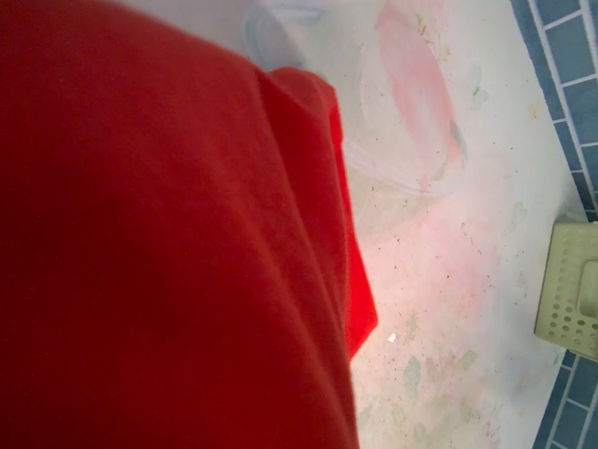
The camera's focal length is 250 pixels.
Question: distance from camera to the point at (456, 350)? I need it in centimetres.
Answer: 33.5 cm.

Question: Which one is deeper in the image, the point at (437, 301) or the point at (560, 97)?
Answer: The point at (560, 97).

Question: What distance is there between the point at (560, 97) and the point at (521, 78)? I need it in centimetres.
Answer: 11.3 cm.

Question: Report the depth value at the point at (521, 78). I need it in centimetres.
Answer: 34.1 cm.

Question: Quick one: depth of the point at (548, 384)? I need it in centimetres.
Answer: 52.4 cm.

